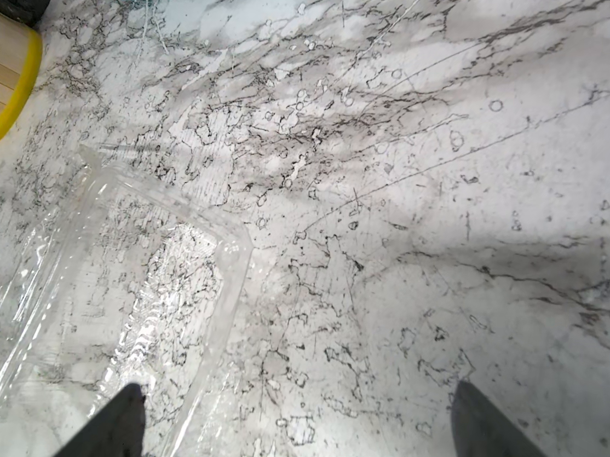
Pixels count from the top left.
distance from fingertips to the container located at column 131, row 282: 0.20 m
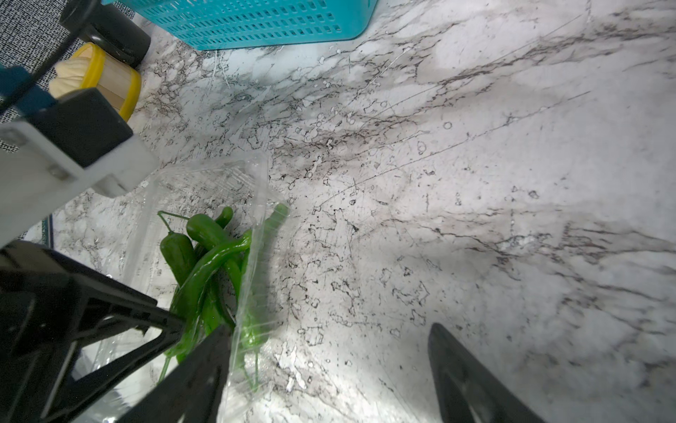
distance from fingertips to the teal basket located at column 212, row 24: 0.33 m
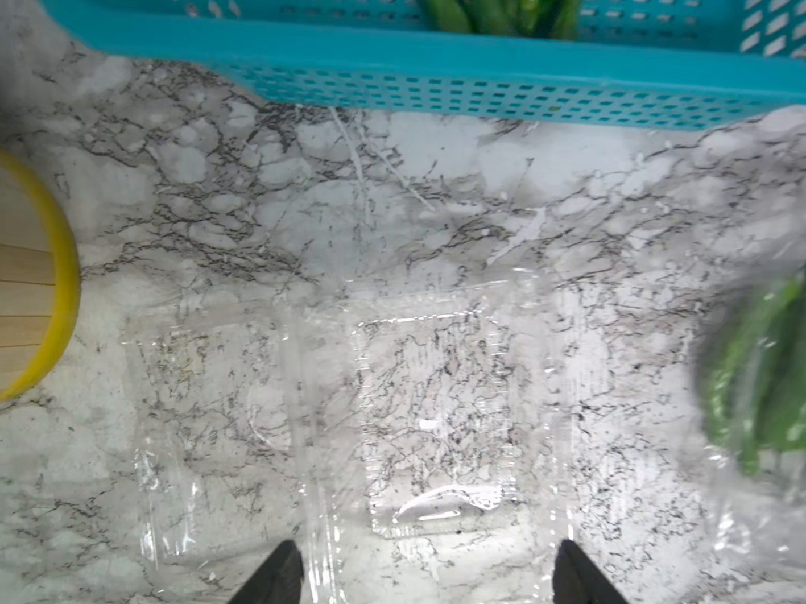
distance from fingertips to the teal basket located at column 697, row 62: 0.18 m
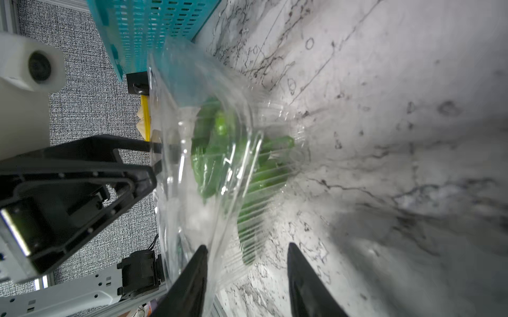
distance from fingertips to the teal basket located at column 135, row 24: 0.23 m
